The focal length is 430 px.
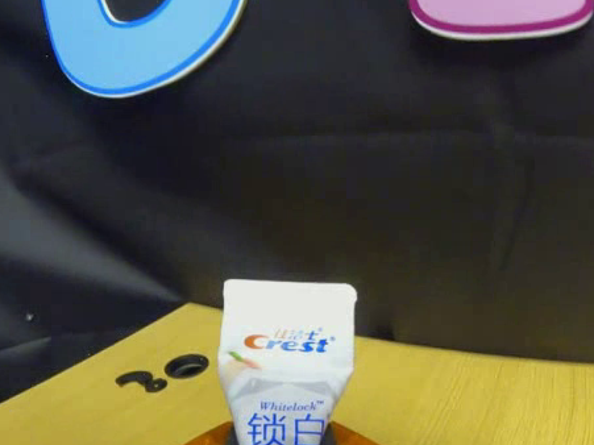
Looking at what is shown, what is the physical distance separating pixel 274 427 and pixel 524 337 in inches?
12.41

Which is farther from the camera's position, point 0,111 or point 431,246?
point 0,111

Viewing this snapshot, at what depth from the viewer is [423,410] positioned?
0.326 meters

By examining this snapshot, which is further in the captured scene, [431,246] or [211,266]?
[211,266]

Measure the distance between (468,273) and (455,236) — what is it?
0.139 ft

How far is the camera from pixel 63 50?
403 millimetres

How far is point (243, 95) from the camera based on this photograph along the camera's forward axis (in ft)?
1.145

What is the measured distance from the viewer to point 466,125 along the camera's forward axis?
275 mm

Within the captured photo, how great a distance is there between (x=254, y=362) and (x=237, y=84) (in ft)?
0.946

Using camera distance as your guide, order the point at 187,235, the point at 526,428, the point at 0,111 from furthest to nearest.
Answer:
1. the point at 0,111
2. the point at 187,235
3. the point at 526,428

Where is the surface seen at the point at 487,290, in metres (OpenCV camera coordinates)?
(0.167, 0.065, 0.337)

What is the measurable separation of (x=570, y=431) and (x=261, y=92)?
16.26 inches

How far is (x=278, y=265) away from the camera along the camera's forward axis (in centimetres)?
45.0

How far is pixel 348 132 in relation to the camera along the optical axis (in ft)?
1.062

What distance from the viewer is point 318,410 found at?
0.122 m

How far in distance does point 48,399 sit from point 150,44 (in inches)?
17.60

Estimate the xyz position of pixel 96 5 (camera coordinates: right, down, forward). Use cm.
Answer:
(-20.3, -26.2, 35.3)

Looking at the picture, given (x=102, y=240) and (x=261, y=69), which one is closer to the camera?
(x=261, y=69)

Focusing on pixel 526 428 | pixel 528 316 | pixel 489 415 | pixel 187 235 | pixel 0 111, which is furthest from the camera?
pixel 0 111

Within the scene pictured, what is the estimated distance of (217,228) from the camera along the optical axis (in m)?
0.461

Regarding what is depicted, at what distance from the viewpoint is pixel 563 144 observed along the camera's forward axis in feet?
0.804

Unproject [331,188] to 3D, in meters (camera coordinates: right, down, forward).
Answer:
(0.030, -0.033, 0.361)

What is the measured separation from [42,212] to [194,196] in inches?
13.58
